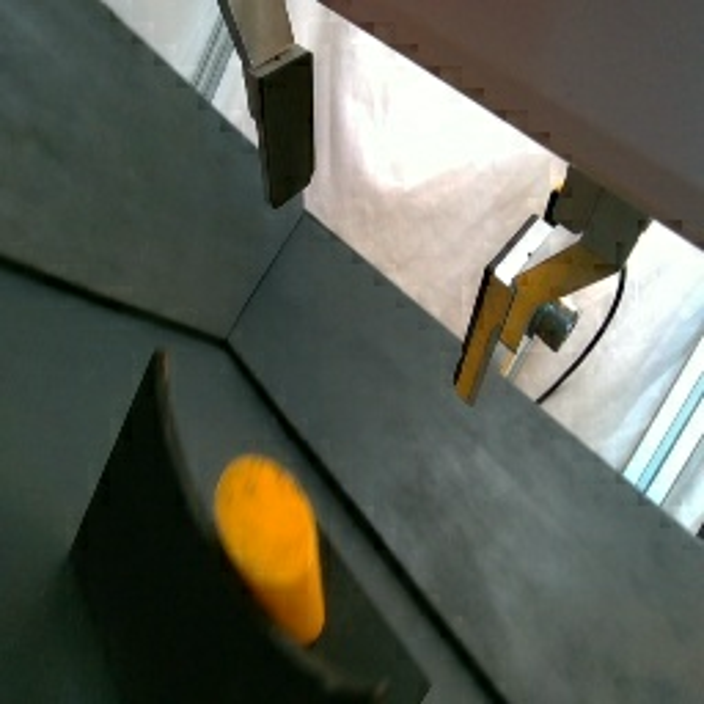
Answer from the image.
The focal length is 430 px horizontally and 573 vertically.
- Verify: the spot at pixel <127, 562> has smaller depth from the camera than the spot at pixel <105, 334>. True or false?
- true
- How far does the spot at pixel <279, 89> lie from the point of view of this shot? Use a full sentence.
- From the lens, the spot at pixel <279, 89> is about 127 mm away.
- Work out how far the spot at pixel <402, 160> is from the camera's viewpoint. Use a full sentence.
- The spot at pixel <402, 160> sits 642 mm from the camera.
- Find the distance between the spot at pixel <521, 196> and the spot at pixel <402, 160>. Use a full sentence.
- The segment joining the spot at pixel <521, 196> and the spot at pixel <402, 160> has a length of 179 mm.
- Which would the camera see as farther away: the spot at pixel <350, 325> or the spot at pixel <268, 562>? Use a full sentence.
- Of the spot at pixel <350, 325> and the spot at pixel <268, 562>, the camera is farther from the spot at pixel <350, 325>.
